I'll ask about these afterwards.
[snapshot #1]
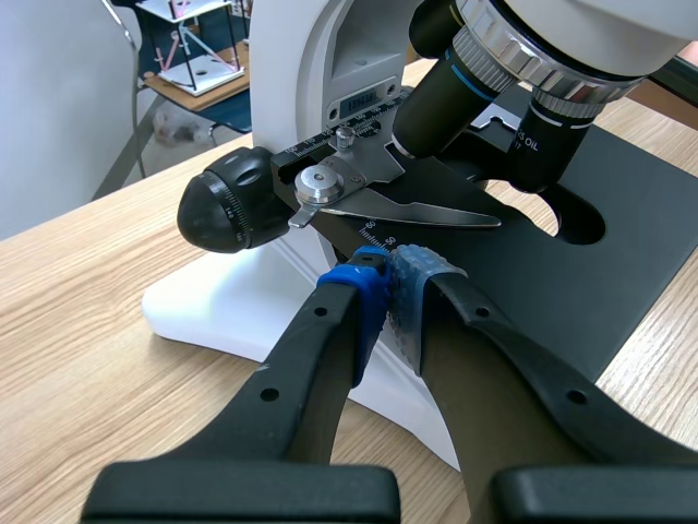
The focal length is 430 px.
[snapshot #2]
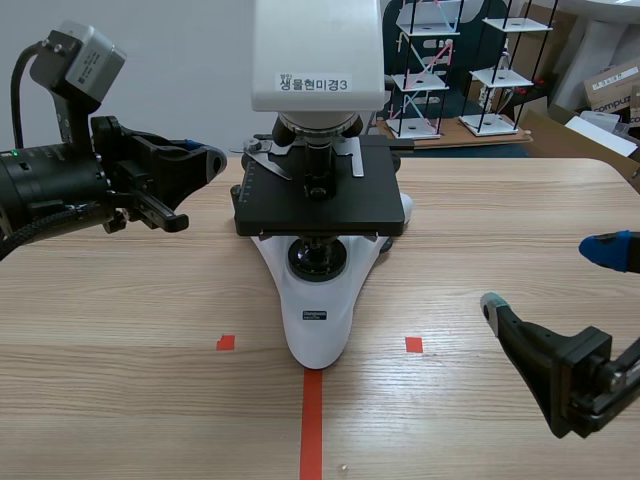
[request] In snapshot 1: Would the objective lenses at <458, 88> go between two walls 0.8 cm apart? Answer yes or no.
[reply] no
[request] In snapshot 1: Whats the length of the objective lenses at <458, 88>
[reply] roughly 4 cm
